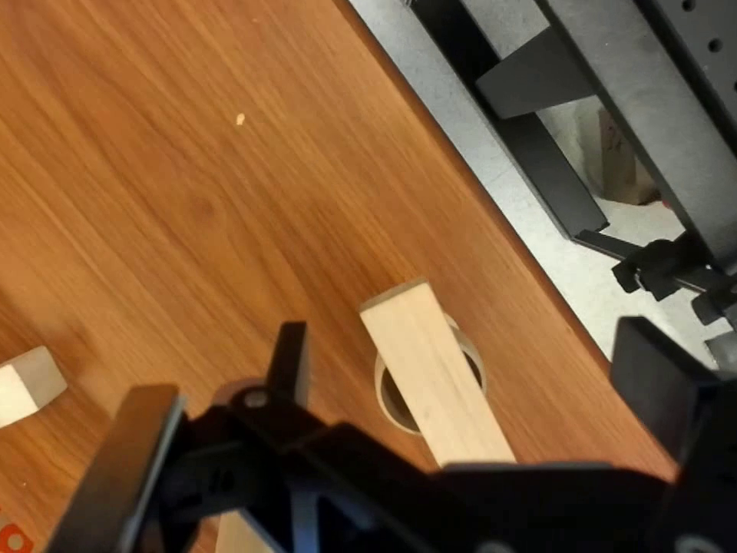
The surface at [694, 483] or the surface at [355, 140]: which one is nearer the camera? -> Going with the surface at [694, 483].
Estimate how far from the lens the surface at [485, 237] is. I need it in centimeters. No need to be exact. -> It's roughly 30 centimeters from the lens.
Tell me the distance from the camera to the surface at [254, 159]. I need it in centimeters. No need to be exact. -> That's 29 centimeters.
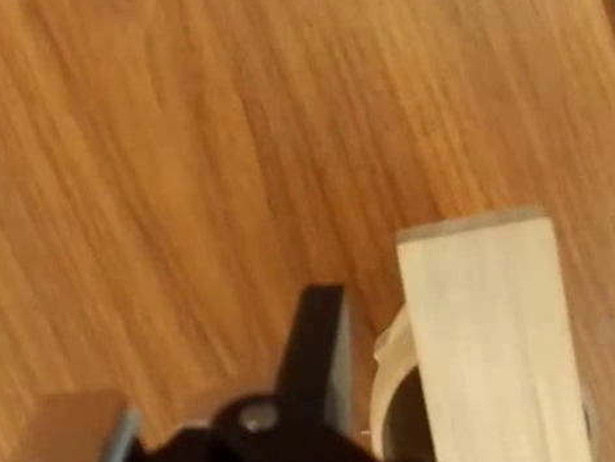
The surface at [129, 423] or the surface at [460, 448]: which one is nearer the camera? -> Going with the surface at [129, 423].
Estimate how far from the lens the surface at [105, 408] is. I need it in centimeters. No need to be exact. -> It's roughly 12 centimeters from the lens.
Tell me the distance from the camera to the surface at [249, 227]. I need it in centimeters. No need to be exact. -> That's 27 centimeters.
